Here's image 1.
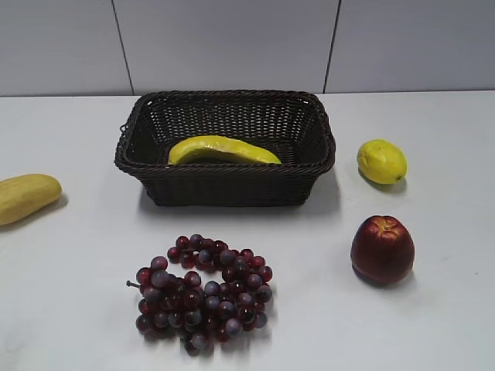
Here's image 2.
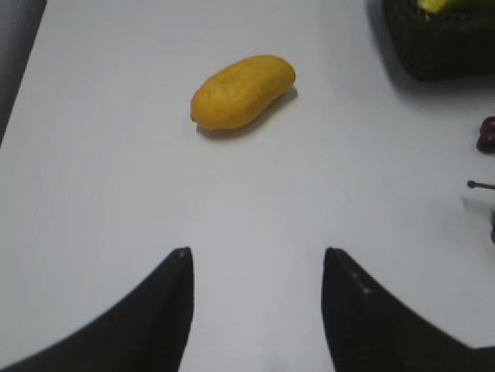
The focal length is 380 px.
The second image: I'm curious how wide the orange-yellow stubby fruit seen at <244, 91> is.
0.057 metres

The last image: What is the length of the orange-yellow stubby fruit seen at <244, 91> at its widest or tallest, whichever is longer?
0.108 metres

